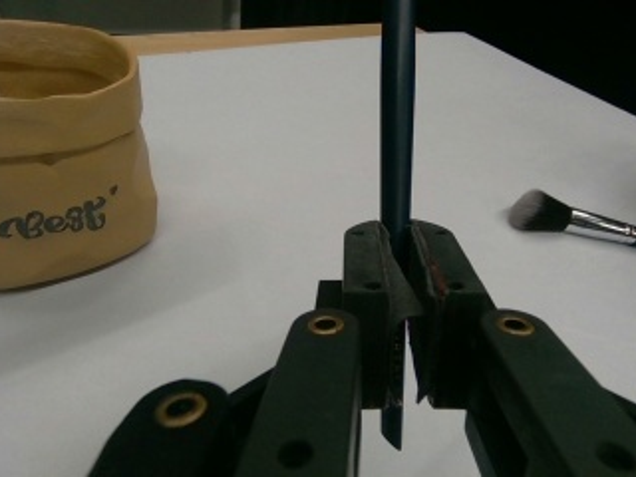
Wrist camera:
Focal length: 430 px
distance the surface at (466, 231) to the cup at pixel (40, 158) = 20 cm
depth diff the surface at (505, 251) - the cup at pixel (40, 158) = 9 cm
Distance (the surface at (633, 185), the surface at (62, 108)) = 38 cm
est. distance the stick at pixel (398, 110) to the surface at (505, 251) = 18 cm
point-to-point distance the surface at (74, 245)–the surface at (299, 128) = 18 cm
greater camera distance (the stick at pixel (398, 110), the surface at (159, 372)) = The surface at (159, 372)
deeper of the surface at (299, 128) and the surface at (466, 231) = The surface at (299, 128)
viewer distance to the surface at (62, 108) = 14 cm
